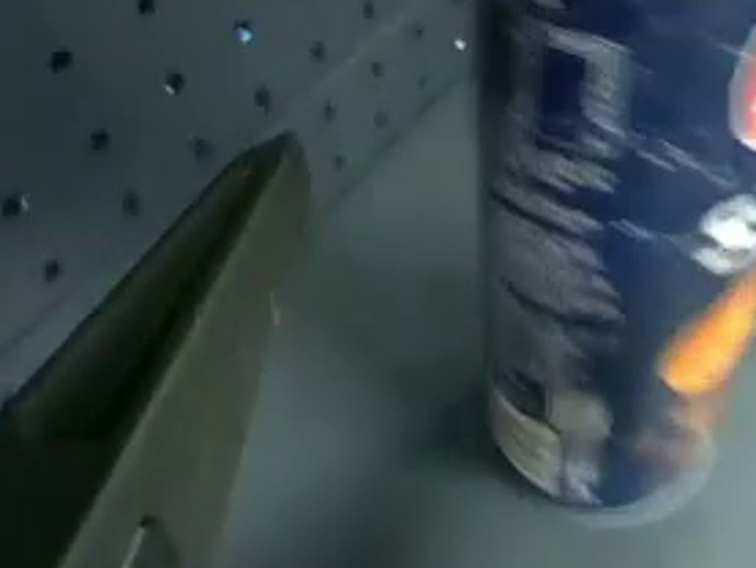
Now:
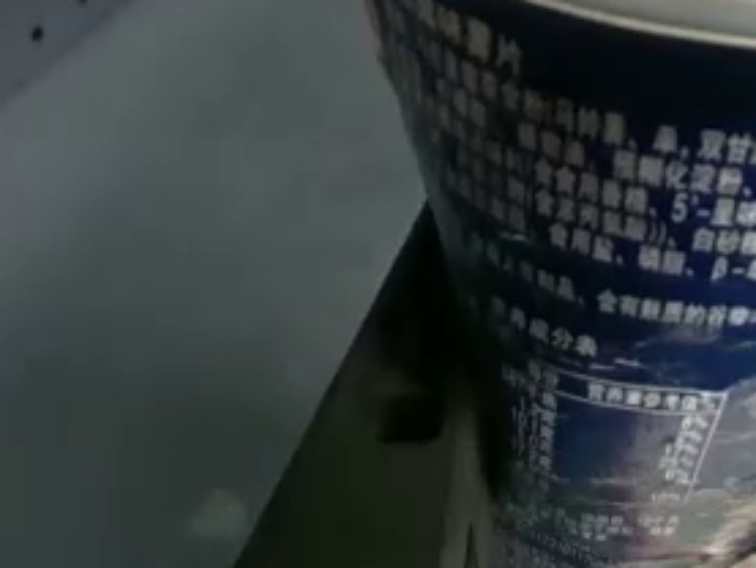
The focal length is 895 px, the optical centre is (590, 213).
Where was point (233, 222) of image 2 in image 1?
hidden
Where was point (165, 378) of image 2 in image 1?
out of view
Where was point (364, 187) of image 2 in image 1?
hidden
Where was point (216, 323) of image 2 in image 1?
[532, 514]
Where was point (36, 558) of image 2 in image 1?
out of view
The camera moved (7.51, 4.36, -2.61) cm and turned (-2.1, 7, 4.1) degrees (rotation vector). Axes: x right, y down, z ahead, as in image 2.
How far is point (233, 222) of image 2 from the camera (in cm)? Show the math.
In image 1: hidden, so can't triangulate
Depth by eye ≈ 30.4 cm
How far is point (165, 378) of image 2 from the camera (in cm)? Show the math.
In image 1: out of view, so can't triangulate
Depth by eye ≈ 26.5 cm
